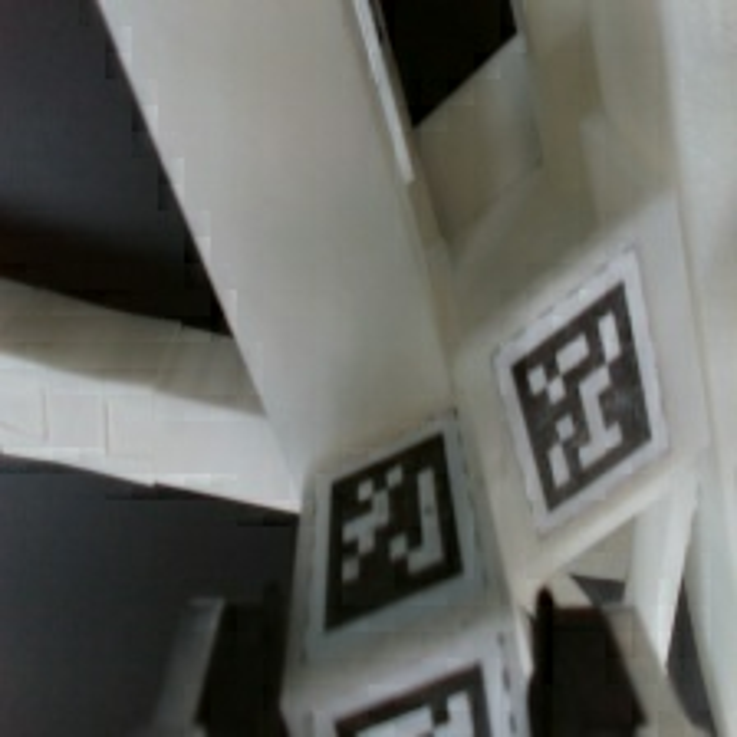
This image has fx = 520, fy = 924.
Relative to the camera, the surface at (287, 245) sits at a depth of 8 cm.
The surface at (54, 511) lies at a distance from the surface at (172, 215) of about 9 cm.
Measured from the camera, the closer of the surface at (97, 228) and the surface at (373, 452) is the surface at (373, 452).
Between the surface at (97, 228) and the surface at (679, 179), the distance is 18 cm.
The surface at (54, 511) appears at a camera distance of 22 cm.
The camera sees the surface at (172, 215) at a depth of 19 cm.
